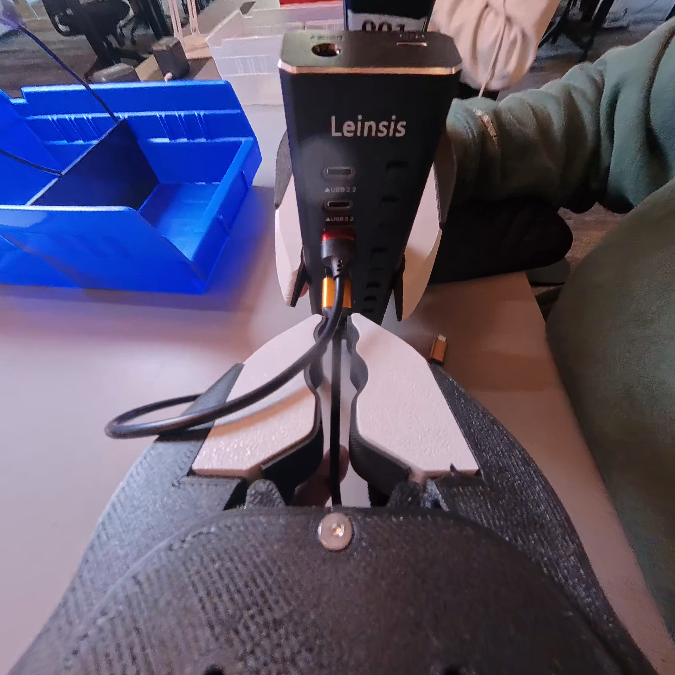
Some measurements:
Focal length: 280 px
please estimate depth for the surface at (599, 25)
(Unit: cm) 231.6
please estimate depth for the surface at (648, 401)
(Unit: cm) 16.1
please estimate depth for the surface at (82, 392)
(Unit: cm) 23.3
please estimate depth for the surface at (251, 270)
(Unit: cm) 29.3
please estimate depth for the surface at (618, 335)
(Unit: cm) 18.0
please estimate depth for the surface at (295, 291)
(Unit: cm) 16.0
